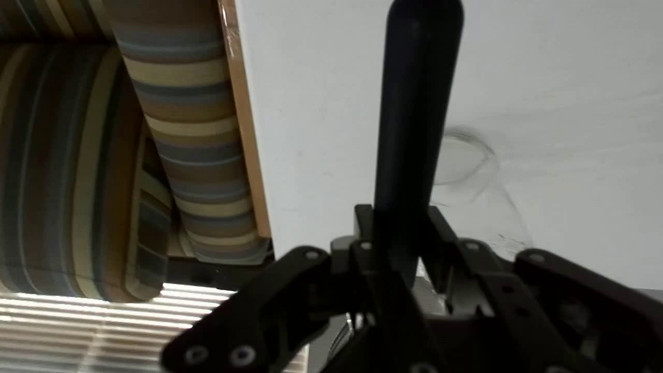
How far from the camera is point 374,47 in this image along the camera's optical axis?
0.324 m

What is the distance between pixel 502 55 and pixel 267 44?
20.1 cm

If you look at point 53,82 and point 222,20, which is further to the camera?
point 53,82

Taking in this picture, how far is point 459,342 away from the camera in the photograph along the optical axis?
8.8 centimetres

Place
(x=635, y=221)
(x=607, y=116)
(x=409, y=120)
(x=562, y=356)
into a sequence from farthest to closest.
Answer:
(x=635, y=221) > (x=607, y=116) > (x=409, y=120) > (x=562, y=356)

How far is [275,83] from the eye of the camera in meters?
0.355

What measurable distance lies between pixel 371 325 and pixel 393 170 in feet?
0.203

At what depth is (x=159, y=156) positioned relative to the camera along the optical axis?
520 millimetres

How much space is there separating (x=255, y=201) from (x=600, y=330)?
0.474 meters

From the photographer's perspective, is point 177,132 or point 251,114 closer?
point 251,114

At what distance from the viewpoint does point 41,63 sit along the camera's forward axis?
21.91 inches

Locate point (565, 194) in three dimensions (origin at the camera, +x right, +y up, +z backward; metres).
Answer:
(0.263, -0.006, -0.429)

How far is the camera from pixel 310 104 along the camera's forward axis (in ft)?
1.205

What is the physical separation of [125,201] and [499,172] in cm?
47.0

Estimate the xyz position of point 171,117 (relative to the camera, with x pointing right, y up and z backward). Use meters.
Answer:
(-0.193, 0.085, -0.457)

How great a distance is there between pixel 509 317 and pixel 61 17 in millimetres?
734

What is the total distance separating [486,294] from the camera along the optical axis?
0.315 feet

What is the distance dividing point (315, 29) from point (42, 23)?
0.528m

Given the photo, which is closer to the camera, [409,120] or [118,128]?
[409,120]

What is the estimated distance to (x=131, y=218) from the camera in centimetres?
51.2

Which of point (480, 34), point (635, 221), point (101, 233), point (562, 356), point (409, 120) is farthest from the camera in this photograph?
point (101, 233)

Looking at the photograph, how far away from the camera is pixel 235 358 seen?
0.268ft

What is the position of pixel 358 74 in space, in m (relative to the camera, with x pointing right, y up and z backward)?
(0.024, 0.102, -0.342)
